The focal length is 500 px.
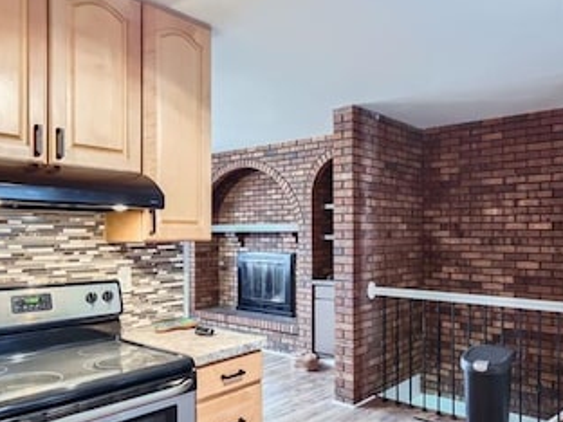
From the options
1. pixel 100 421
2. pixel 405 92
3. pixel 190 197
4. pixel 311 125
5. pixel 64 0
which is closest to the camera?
pixel 100 421

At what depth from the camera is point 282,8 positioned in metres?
2.38

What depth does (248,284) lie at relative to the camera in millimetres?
6466

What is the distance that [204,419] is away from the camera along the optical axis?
6.79ft

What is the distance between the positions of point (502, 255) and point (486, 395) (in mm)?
1688

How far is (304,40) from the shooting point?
2.77 meters

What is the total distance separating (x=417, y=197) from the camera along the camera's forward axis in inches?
193

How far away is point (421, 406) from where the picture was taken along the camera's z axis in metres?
4.04

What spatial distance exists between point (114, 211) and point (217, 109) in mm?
2114

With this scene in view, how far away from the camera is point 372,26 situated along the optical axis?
100 inches

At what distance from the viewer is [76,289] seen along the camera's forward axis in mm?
2314

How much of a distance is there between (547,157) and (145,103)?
11.3 ft

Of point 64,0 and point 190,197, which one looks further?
point 190,197

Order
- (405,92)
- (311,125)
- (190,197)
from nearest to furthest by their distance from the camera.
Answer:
(190,197) < (405,92) < (311,125)

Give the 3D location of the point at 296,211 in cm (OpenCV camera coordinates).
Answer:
(20, 2, 577)

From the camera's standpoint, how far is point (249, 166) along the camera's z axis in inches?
247

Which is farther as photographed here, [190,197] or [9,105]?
[190,197]

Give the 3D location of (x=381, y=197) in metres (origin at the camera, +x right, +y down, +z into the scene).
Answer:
(0.91, -0.11, 4.40)

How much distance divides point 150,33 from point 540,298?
12.1ft

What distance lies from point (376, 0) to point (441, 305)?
333cm

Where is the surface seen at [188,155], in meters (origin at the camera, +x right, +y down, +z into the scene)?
(-0.44, -0.26, 2.50)

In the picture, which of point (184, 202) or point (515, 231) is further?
point (515, 231)

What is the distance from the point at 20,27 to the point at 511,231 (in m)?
3.96
